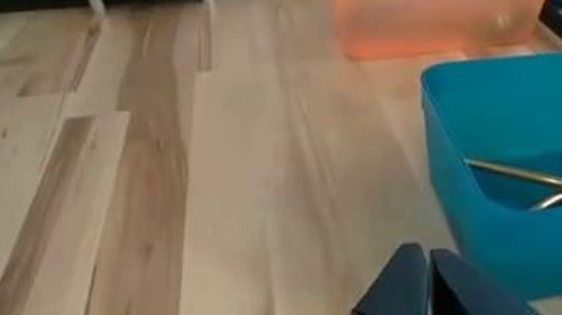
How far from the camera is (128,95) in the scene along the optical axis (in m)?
0.431

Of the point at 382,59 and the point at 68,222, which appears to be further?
the point at 382,59

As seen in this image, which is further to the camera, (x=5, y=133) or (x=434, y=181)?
(x=5, y=133)

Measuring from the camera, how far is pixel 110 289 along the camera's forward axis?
0.277 m

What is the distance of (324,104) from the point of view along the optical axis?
0.395 metres

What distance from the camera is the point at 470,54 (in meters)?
0.432

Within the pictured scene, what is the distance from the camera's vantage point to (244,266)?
0.277 metres

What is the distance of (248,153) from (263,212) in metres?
0.060

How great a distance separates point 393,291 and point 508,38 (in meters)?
0.417

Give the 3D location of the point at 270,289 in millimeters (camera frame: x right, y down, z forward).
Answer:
(-4, 64, 263)

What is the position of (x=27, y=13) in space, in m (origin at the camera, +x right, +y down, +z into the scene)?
(-0.241, -0.140, 0.581)

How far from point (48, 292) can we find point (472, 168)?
232 millimetres

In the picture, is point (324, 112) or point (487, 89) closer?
point (487, 89)

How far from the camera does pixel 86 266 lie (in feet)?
0.961

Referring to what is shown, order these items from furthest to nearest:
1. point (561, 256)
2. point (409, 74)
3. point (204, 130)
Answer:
point (409, 74), point (204, 130), point (561, 256)

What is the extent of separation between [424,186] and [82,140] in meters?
0.231

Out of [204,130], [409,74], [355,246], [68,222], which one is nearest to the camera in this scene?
[355,246]

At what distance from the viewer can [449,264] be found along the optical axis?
0.089m

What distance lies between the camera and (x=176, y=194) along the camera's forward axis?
0.331 m

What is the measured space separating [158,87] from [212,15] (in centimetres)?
13.9

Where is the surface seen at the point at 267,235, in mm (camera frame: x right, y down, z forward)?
(-6, 42, 293)

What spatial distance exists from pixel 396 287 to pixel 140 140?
1.056 feet

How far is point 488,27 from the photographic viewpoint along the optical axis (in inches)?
16.82
